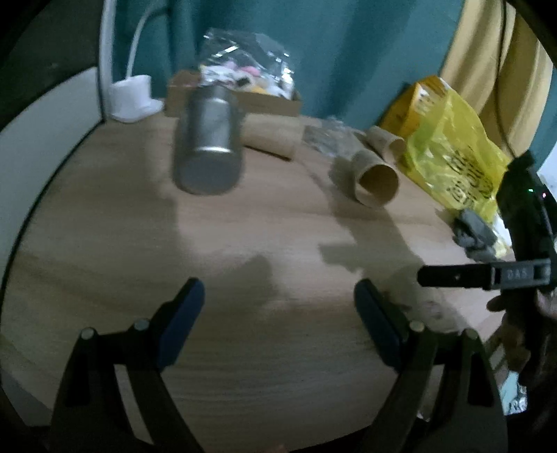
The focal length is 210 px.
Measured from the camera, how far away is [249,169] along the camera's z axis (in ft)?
0.935

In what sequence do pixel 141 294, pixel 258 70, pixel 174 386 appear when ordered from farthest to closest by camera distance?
pixel 258 70, pixel 141 294, pixel 174 386

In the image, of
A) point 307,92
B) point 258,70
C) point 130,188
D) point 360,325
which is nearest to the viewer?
point 360,325

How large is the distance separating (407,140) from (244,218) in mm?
437

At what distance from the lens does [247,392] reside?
123 mm

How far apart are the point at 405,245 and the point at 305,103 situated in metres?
0.422

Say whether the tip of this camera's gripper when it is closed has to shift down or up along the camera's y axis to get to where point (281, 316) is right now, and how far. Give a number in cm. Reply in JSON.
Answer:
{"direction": "down", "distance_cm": 4.2}

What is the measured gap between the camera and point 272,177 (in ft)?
0.939

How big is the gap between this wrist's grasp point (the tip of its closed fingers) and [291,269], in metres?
0.074

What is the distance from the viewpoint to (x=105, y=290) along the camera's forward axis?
0.135 m

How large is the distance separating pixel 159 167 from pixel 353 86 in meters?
0.479

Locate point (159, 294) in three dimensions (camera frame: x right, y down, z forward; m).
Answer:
(-0.099, 0.057, 0.153)

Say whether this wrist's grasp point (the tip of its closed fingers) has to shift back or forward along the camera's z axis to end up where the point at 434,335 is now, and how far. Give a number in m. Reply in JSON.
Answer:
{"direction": "back", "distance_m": 0.071}

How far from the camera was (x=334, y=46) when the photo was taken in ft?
1.176

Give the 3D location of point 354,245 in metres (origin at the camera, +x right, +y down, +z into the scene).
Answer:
(0.092, 0.023, 0.245)

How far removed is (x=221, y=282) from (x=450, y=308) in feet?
1.016

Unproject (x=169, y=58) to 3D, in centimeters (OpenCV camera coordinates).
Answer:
(-23.0, -35.4, 30.2)

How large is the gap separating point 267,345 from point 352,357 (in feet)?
0.259

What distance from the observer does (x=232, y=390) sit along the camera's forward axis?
121 mm

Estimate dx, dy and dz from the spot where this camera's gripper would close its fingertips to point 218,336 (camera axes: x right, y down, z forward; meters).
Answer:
(-0.046, 0.051, 0.016)

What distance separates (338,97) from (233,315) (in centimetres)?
54.4

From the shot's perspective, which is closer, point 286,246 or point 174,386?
point 174,386

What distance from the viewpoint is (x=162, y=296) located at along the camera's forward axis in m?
0.153

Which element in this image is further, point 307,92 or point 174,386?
point 307,92

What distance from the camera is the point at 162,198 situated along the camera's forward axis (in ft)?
0.706

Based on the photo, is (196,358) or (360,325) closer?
(196,358)

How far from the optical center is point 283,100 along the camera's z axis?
346 mm
